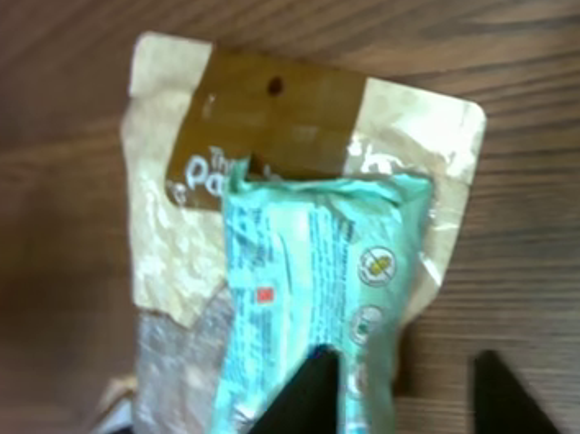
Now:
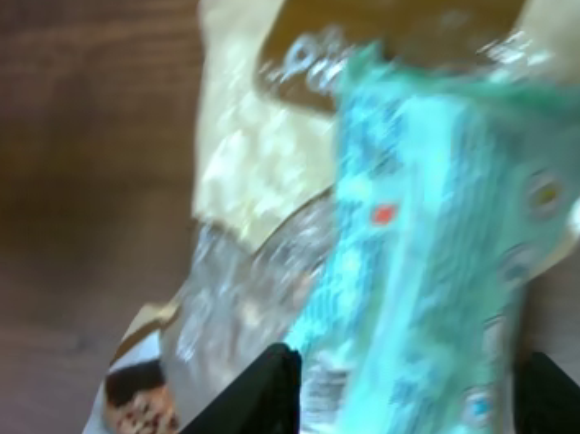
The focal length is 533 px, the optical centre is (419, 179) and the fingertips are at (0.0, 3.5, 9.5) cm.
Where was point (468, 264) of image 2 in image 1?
[334, 325]
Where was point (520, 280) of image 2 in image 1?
[370, 334]
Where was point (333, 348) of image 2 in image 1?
[245, 402]
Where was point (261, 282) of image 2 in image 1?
[199, 350]
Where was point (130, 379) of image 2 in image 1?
out of view
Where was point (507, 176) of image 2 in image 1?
[347, 255]
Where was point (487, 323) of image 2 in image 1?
[351, 369]
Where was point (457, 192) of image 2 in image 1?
[319, 269]
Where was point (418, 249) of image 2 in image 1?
[297, 317]
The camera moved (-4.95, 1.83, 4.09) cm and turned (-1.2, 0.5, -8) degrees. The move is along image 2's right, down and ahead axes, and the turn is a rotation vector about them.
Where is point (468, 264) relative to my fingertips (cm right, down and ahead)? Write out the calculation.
Match in image 1: (334, 325)
Lens distortion: small
Corrected for the turn = (334, 325) rotated by (1.2, -0.5, 8) degrees = (311, 300)
Shift in x = 311 - 468 = -157 px
Pixels from centre = 311 - 419 = -108 px
Depth = (focal length × move right - pixels from centre × move ahead) / shift = (533 × (-4.95) - (-108) × 4.09) / (-157) = (-2638.35 - (-441.72)) / (-157) = -2196.63 / (-157) = 14.0 cm
Right of the camera = (x - centre x) × depth / focal length = (468 - 419) × 14.0 / 533 = 1.3 cm
Down from the camera = (y - centre y) × depth / focal length = (264 - 179) × 14.0 / 533 = 2.2 cm
From the fingertips = (right, down, depth) - fingertips = (1.3, 2.2, 14.0) - (0.0, 3.5, 9.5) = (1.3, -1.3, 4.5) cm
Between the fingers? no
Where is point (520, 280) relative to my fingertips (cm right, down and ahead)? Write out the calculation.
Match in image 1: (370, 334)
Lens distortion: small
Corrected for the turn = (370, 334) rotated by (1.2, -0.5, 8) degrees = (345, 314)
Shift in x = 345 - 520 = -175 px
Pixels from centre = 345 - 419 = -74 px
Depth = (focal length × move right - pixels from centre × move ahead) / shift = (533 × (-4.95) - (-74) × 4.09) / (-175) = (-2638.35 - (-302.66)) / (-175) = -2335.69 / (-175) = 13.3 cm
Right of the camera = (x - centre x) × depth / focal length = (520 - 419) × 13.3 / 533 = 2.5 cm
Down from the camera = (y - centre y) × depth / focal length = (280 - 179) × 13.3 / 533 = 2.5 cm
From the fingertips = (right, down, depth) - fingertips = (2.5, 2.5, 13.3) - (0.0, 3.5, 9.5) = (2.5, -1.0, 3.8) cm
Between the fingers? no
